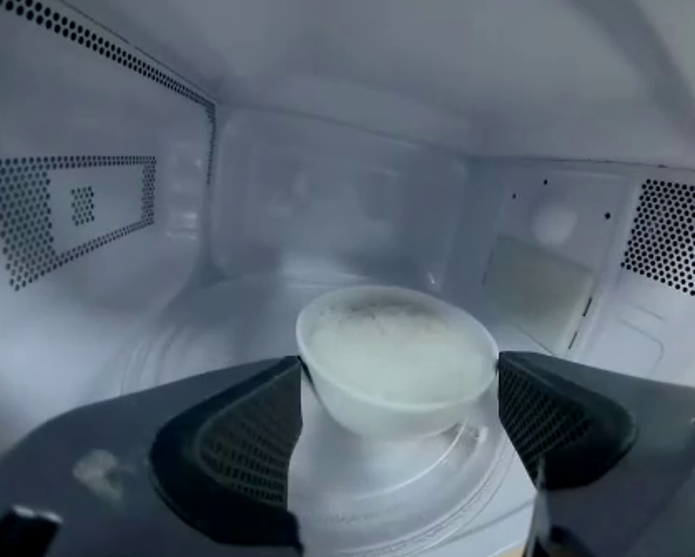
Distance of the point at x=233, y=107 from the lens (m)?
0.203
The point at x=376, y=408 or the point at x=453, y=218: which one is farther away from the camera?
point at x=453, y=218
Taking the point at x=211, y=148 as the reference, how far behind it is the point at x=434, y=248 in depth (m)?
0.063
